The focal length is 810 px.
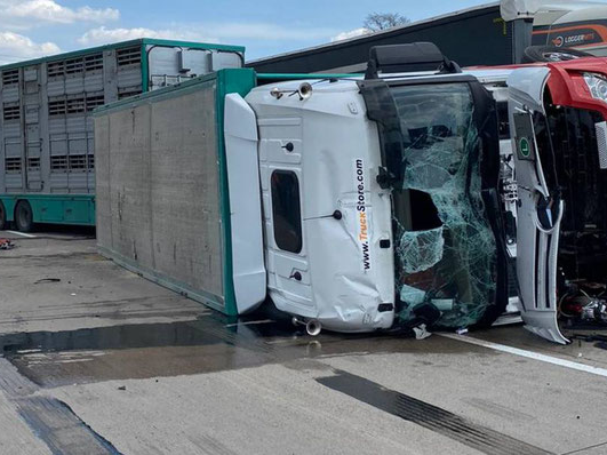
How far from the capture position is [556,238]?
6.85m

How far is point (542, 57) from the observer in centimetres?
1061

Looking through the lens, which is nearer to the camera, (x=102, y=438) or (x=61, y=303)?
(x=102, y=438)

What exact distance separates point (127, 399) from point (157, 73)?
34.1 feet

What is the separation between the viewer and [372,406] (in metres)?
5.57

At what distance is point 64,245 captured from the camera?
16.1 meters

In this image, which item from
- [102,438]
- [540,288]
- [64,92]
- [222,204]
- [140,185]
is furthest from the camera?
[64,92]

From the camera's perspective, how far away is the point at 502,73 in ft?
25.7

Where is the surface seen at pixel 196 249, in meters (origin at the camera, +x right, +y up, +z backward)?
(-1.21, -0.25, -9.16)

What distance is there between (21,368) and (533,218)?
4.52m

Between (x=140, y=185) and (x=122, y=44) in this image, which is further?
(x=122, y=44)

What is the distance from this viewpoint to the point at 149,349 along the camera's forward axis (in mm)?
7333

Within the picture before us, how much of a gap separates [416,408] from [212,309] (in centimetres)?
398

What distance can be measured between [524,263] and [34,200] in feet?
44.8

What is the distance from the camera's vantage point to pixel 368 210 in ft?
23.4

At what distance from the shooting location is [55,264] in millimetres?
13140

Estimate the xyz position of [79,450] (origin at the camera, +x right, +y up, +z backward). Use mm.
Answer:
(-1320, -1317, -4781)

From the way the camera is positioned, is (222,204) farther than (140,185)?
No

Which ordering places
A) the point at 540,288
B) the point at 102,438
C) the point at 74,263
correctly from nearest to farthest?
the point at 102,438
the point at 540,288
the point at 74,263

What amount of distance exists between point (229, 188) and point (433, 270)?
228 centimetres

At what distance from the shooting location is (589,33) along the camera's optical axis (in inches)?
482

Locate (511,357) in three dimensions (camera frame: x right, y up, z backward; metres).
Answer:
(1.75, -1.09, -6.78)

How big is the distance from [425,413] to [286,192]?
295 centimetres
